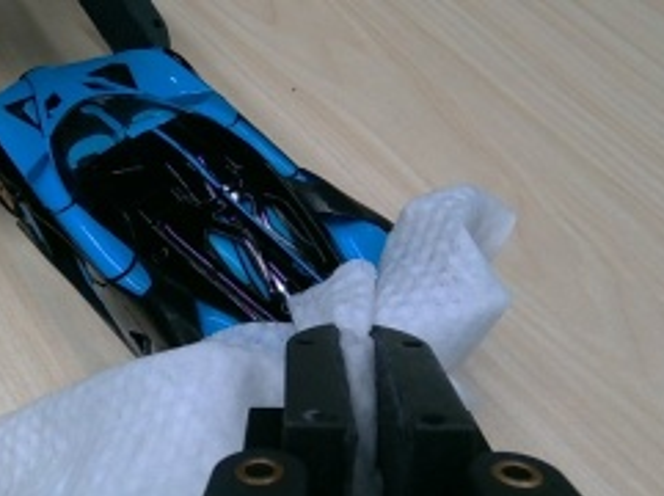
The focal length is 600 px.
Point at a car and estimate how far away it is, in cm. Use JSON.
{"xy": [188, 227], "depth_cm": 14.4}
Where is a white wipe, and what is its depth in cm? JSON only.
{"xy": [100, 461], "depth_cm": 9.4}
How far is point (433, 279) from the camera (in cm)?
10.5
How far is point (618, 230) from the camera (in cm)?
19.4
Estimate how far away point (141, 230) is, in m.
0.143
